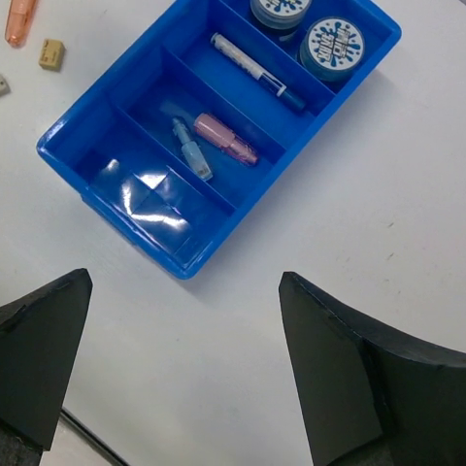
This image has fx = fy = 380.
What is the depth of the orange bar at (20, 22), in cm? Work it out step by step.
Real size ~ 2.7 cm
Opposite edges: (7, 19), (30, 25)
Size in pixels = sqrt((30 - 7)**2 + (25 - 19)**2) = 24 px
Distance from the camera = focal length * real size / size in pixels = 380 * 2.7 / 24 = 42.8 cm
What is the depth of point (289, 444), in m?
0.42
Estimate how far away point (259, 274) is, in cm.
44.0
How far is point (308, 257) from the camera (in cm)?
44.4
